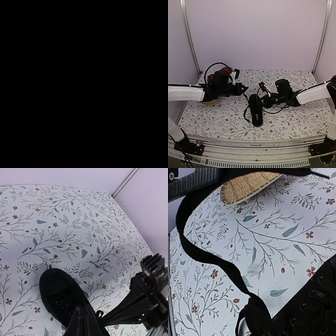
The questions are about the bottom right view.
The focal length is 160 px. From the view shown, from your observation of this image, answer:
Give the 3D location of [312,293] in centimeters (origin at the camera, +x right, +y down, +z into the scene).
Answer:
(5.8, 4.0, 14.4)

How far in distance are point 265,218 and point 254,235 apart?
0.044m

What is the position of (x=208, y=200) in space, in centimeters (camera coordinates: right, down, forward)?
(-14.8, -17.4, 51.5)

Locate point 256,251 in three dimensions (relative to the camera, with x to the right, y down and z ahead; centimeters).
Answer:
(0.8, 0.0, 27.3)

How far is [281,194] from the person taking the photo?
1.072 feet

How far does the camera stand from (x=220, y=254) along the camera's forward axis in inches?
12.54

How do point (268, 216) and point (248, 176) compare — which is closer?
point (268, 216)

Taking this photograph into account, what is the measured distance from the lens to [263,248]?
270 millimetres

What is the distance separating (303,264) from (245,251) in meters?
0.113

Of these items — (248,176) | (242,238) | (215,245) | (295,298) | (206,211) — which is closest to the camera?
(295,298)

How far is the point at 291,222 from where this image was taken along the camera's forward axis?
26.8 cm

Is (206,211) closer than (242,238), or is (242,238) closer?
(242,238)

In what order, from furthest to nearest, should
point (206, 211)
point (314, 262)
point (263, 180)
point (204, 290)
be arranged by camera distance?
point (206, 211) > point (263, 180) > point (204, 290) > point (314, 262)

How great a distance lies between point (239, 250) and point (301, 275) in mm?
130

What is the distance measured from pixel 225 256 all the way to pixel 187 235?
0.216 meters

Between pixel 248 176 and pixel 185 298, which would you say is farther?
pixel 248 176

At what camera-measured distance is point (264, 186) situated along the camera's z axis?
31.5 centimetres

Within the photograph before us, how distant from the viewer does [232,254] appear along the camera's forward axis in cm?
30.2

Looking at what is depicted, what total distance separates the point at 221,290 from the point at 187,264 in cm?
15.2

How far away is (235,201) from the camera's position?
1.091ft

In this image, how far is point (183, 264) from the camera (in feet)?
1.238

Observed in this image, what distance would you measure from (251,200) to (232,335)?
0.963 feet

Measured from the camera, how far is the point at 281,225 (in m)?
0.276
